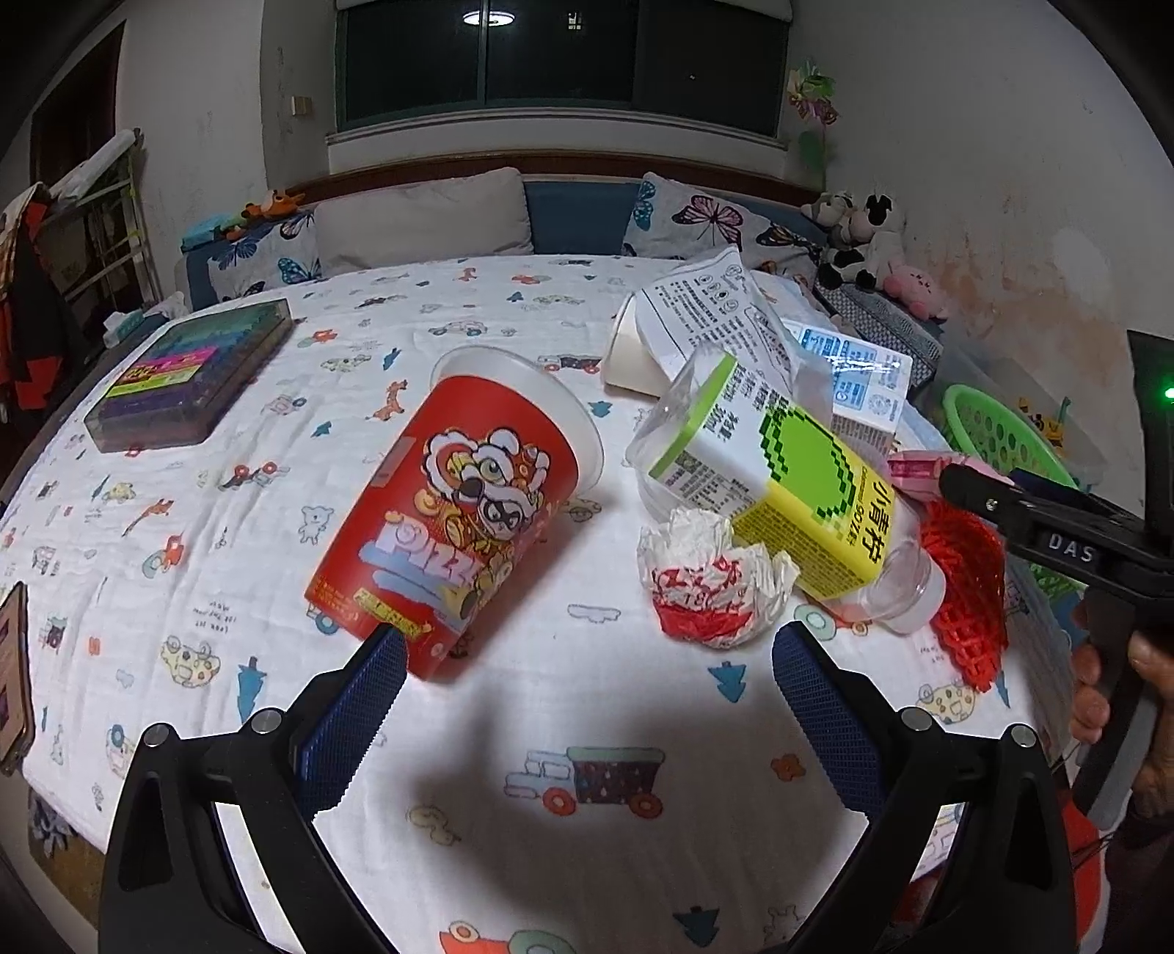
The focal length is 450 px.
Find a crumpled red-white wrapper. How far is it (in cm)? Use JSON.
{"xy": [709, 587], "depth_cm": 15.1}
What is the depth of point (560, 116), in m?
1.393
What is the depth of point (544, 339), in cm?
37.1
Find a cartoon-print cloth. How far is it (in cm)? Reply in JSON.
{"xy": [367, 324], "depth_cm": 39.9}
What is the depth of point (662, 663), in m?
0.176
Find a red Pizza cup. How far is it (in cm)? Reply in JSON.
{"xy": [456, 528], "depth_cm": 14.7}
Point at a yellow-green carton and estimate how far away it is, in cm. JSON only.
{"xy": [800, 492], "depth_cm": 15.4}
